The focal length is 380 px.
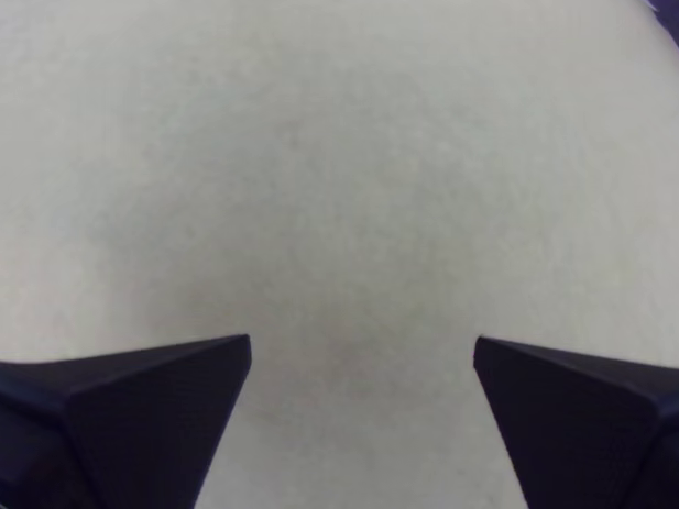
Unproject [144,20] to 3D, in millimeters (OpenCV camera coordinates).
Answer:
(-110, -129, 161)

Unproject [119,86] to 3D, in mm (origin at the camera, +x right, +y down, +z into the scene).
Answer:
(-111, -83, 153)

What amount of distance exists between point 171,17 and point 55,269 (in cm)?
14.4

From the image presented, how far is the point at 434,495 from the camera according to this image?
6.21 inches

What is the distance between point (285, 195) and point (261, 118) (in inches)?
1.58

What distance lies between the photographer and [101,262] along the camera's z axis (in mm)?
141

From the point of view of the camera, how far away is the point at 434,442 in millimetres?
162

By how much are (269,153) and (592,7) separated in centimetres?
38.5

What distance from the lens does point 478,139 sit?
19.5 centimetres

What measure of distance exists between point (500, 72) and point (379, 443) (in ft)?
0.750

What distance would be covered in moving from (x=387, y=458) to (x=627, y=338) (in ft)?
0.617

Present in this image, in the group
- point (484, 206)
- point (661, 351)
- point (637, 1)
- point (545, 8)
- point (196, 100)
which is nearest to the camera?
point (196, 100)

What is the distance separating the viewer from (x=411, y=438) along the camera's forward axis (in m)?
0.160

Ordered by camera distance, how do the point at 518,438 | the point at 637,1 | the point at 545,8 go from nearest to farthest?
1. the point at 518,438
2. the point at 545,8
3. the point at 637,1

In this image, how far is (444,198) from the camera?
183mm

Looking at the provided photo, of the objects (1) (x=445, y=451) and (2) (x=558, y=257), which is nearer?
(1) (x=445, y=451)

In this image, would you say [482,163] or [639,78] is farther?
[639,78]

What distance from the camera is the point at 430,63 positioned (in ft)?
0.647

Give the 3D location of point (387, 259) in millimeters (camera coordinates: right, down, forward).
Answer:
(22, 3, 171)

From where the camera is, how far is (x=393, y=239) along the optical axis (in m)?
0.173

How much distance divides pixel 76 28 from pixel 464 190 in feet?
0.796

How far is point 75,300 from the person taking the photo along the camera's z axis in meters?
0.136

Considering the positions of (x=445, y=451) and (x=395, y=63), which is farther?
(x=395, y=63)
